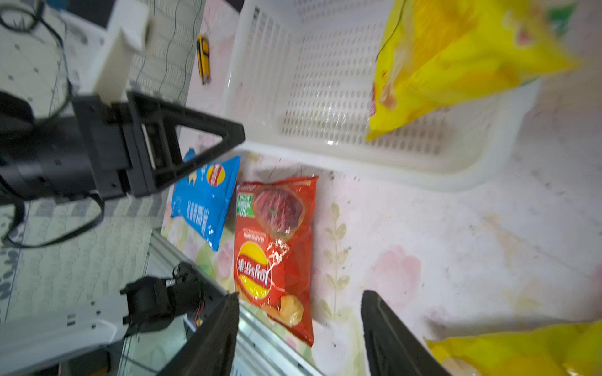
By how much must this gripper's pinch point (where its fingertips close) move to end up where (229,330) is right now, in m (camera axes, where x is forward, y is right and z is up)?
(-0.017, -0.026, 0.000)

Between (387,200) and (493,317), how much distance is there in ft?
0.48

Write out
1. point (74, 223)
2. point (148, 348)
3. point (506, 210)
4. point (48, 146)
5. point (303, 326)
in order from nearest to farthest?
1. point (48, 146)
2. point (506, 210)
3. point (303, 326)
4. point (74, 223)
5. point (148, 348)

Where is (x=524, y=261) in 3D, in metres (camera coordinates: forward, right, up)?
(0.202, 0.218, -0.070)

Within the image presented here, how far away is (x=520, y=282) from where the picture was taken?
0.20 meters

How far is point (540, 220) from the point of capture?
0.20 m

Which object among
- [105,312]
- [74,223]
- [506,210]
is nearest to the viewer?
[506,210]

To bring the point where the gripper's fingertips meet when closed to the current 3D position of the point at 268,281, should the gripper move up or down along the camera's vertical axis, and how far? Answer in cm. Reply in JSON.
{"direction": "down", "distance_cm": 7.7}

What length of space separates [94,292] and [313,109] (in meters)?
0.75

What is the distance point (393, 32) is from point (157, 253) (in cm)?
75.9

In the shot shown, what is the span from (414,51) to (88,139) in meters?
0.23

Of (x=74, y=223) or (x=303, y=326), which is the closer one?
(x=303, y=326)

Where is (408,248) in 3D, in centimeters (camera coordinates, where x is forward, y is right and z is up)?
(26.0, 13.6, -7.5)

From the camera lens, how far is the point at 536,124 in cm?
20.8

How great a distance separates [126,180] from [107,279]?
68.0cm

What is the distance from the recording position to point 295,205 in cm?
29.0

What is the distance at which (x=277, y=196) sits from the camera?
304mm

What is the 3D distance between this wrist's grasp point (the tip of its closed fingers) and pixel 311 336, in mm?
245

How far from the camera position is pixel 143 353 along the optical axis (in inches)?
24.31

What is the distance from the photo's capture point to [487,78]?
0.13m

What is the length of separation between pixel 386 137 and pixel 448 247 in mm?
144

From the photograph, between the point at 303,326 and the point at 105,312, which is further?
the point at 105,312

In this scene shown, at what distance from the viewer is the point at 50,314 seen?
0.31 m

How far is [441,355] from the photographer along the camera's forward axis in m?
0.20

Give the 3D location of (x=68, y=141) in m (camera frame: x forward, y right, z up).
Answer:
(0.148, -0.162, 0.028)

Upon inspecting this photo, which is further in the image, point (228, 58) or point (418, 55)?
point (228, 58)

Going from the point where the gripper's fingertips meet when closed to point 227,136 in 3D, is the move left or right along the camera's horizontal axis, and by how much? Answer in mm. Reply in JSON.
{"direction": "left", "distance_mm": 62}
